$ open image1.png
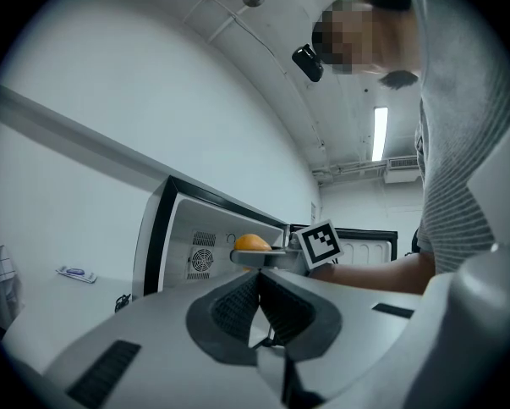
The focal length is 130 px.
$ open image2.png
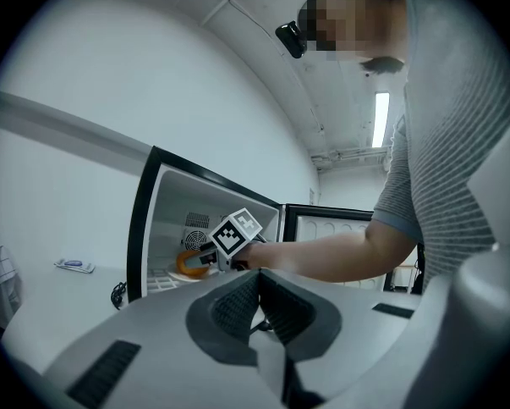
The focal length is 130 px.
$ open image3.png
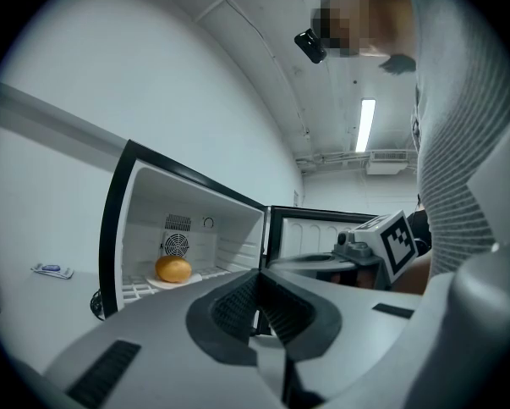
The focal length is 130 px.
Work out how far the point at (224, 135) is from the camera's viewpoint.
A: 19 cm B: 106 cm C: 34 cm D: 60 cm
B
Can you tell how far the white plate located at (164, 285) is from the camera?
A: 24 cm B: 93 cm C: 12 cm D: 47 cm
A
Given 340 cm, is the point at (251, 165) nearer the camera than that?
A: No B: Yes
B
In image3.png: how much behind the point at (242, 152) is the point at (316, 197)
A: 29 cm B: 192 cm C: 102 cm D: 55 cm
B
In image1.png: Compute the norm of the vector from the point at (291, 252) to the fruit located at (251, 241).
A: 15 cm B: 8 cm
B
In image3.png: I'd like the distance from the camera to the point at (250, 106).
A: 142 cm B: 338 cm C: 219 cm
A
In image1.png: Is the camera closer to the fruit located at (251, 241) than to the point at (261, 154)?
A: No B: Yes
B
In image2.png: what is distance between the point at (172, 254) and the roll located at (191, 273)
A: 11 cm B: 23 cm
A
